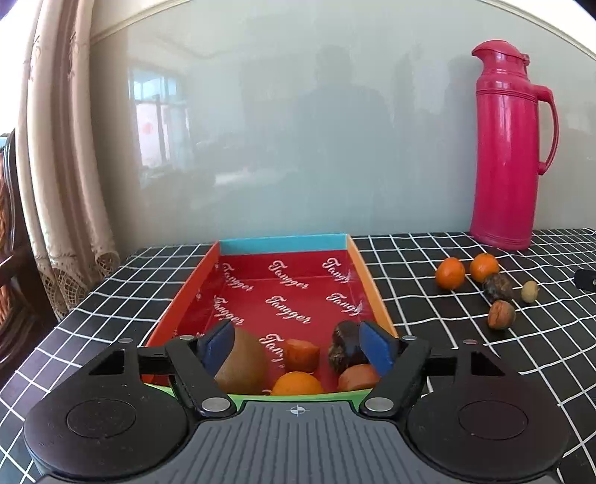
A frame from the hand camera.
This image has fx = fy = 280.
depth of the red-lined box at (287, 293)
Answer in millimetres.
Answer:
327 millimetres
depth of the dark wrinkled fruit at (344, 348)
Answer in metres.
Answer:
0.186 metres
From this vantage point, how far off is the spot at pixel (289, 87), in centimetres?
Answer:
43.2 centimetres
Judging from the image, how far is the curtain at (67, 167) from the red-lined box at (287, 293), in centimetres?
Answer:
53.8 centimetres
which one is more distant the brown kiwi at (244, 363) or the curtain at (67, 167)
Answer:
the curtain
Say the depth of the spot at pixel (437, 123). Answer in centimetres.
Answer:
43.2 centimetres
